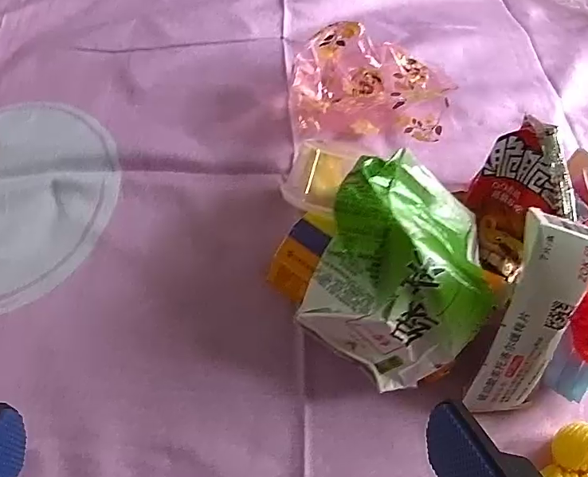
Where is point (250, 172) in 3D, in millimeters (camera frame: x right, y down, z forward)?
(-26, -40, 292)

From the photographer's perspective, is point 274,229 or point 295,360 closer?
point 295,360

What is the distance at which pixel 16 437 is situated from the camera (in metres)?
0.09

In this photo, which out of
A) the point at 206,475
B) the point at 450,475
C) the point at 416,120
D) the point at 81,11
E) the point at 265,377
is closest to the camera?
the point at 450,475

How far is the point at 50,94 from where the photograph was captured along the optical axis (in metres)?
0.31

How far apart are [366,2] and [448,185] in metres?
0.19

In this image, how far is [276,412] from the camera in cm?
22.7

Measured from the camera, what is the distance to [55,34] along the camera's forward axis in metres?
0.34

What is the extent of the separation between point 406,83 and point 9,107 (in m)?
0.28

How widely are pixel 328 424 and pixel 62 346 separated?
14.1 cm

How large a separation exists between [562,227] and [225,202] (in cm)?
18.0

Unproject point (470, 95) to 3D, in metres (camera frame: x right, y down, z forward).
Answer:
(0.138, -0.110, 0.352)

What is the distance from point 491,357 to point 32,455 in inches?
8.92

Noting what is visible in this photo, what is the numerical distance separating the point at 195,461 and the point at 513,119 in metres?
0.32

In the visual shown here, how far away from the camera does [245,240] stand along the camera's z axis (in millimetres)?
269

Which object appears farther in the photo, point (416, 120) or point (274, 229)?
point (416, 120)

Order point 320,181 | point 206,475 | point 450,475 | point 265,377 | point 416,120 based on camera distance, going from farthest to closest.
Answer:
point 416,120, point 320,181, point 265,377, point 206,475, point 450,475

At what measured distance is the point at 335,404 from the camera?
0.760ft

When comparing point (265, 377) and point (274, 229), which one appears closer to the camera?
point (265, 377)

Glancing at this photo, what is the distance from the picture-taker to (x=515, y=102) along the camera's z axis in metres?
0.36

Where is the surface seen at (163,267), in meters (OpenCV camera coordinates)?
(-0.069, 0.015, 0.256)

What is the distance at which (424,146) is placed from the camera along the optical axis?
31.9 centimetres

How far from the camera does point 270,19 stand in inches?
14.25
